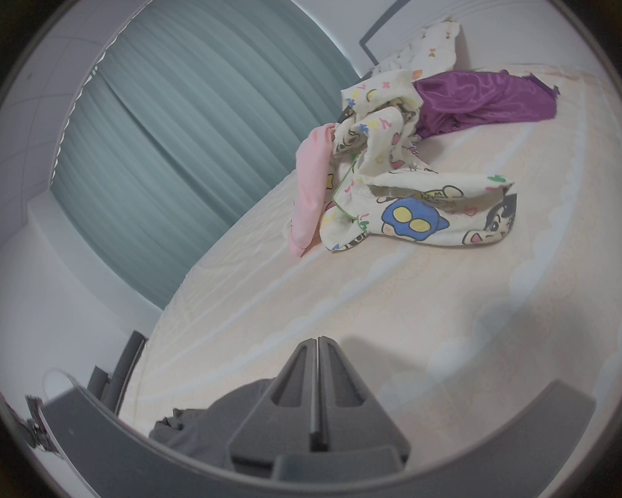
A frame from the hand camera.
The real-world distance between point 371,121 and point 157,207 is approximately 188.8 cm.
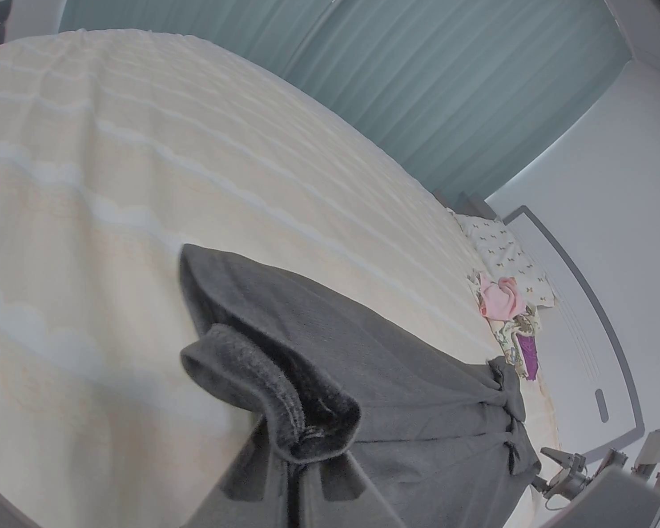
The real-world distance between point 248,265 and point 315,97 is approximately 147.4 cm.
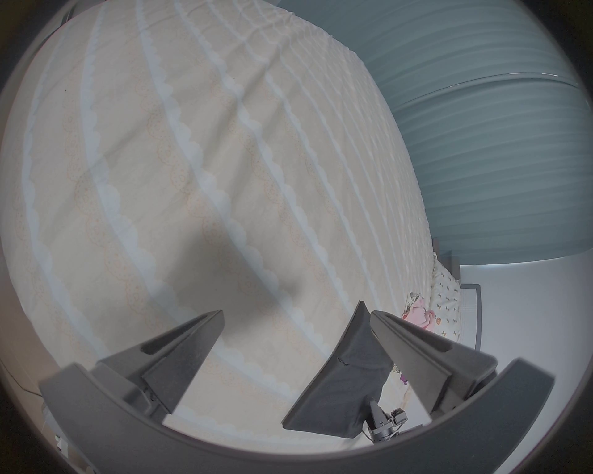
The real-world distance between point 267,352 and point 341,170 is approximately 28.2 cm.
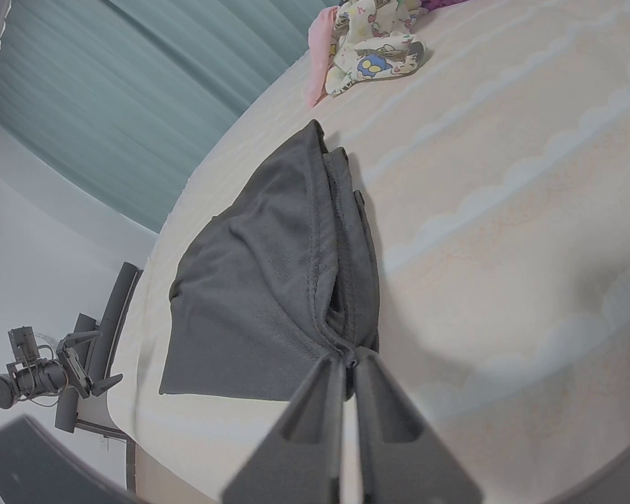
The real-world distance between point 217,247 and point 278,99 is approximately 56.8 cm.
